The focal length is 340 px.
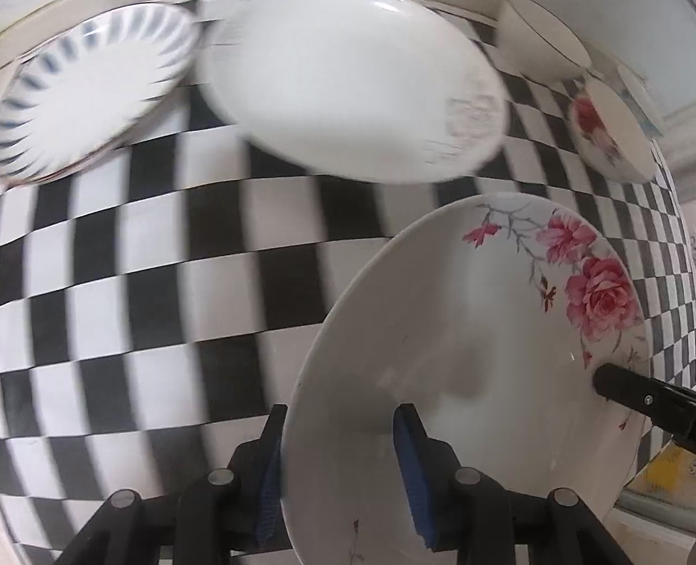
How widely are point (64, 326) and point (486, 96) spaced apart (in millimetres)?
282

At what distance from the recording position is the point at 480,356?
13.0 centimetres

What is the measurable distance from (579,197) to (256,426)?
0.943 feet

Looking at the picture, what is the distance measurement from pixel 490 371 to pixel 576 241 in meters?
0.066

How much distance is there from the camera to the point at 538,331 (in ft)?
0.431

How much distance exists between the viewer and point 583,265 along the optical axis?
11.7 centimetres

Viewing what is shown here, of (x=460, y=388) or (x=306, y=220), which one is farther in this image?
(x=306, y=220)

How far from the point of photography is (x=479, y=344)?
0.129 meters

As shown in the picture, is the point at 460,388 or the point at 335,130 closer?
the point at 460,388

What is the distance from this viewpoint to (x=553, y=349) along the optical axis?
13.3 centimetres

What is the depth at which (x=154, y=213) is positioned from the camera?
145mm

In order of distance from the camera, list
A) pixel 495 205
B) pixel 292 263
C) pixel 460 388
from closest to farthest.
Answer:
pixel 495 205
pixel 460 388
pixel 292 263

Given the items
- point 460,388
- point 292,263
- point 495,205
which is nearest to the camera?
point 495,205

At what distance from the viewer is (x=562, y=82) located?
264 mm

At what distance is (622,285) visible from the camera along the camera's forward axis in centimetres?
11.4

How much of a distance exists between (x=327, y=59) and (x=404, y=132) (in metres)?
0.074

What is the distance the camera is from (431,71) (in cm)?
19.8

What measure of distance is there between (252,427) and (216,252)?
84 millimetres

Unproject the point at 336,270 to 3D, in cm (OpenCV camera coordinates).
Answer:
(-0.6, -0.6, 16.3)

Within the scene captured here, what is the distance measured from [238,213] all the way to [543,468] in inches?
7.78

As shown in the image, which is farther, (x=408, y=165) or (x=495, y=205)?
(x=408, y=165)

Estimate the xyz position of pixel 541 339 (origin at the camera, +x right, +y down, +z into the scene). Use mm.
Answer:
(87, 23, 132)

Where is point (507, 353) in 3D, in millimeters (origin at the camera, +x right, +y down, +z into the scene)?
(69, 29, 132)
